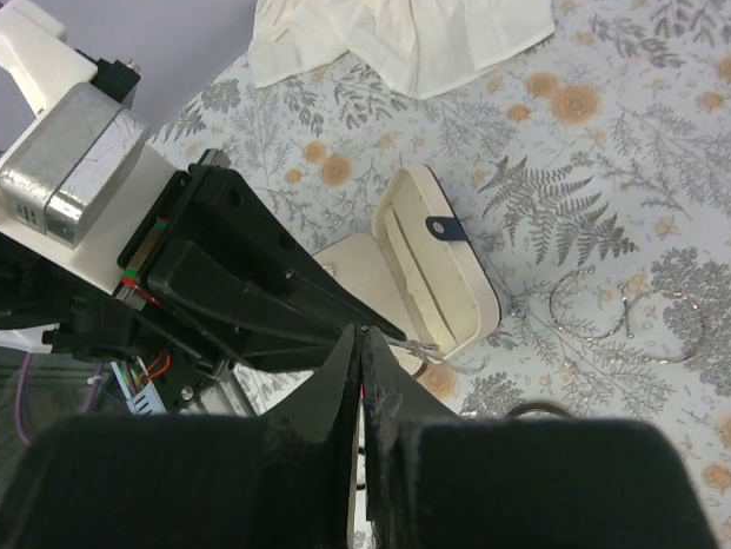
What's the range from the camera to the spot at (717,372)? 38.0 cm
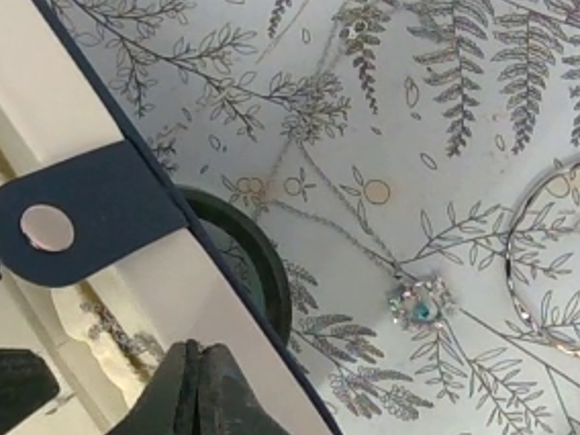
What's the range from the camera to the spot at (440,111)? 26.7 cm
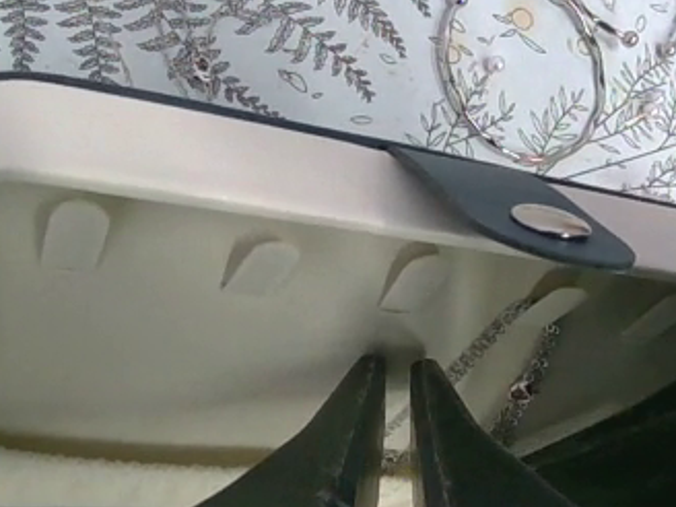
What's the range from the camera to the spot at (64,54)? 21.6 cm
